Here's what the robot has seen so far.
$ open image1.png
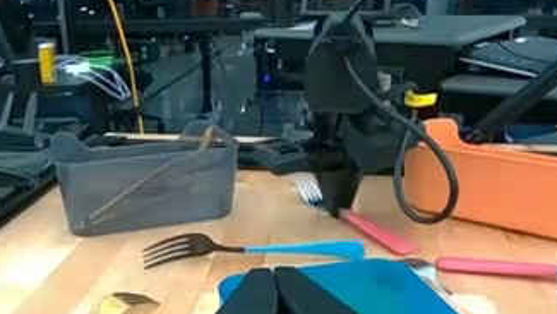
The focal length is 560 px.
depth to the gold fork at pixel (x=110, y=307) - 16 in
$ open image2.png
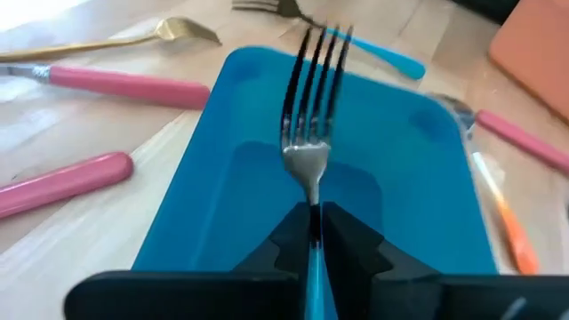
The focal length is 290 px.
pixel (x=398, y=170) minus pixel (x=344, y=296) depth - 5 in
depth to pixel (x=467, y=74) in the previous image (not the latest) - 44 in
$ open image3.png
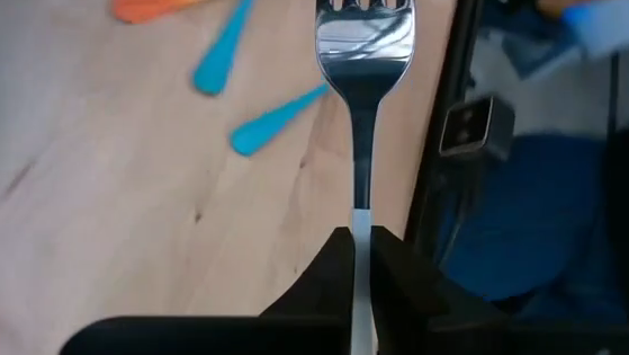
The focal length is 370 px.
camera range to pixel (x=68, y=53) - 8 in
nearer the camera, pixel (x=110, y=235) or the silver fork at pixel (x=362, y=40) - The silver fork at pixel (x=362, y=40)
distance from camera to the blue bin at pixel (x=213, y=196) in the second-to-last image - 7 in
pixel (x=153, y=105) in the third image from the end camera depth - 139 in
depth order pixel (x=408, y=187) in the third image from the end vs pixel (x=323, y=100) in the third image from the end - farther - Pixel (x=408, y=187) in the third image from the end
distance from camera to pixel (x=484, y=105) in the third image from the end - 41 in
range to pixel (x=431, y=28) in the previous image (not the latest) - 14 in
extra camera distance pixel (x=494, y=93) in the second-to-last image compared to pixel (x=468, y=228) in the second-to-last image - 7 in
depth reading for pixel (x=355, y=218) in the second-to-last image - 3 in
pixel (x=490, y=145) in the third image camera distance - 10 in
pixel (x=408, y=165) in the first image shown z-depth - 24 in
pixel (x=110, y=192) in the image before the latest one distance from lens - 6 in
